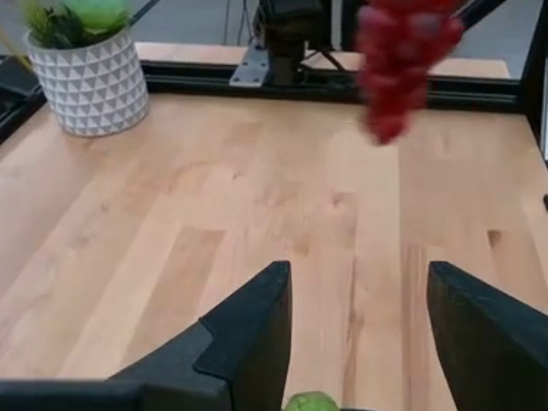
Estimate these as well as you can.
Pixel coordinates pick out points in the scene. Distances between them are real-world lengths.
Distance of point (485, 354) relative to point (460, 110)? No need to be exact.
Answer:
Best guess: 66cm.
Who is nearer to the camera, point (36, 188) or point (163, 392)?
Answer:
Closer: point (163, 392)
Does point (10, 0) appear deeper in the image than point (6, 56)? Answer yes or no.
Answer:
yes
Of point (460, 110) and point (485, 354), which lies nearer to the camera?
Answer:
I'd say point (485, 354).
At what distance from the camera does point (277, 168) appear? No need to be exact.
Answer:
Approximately 59cm.
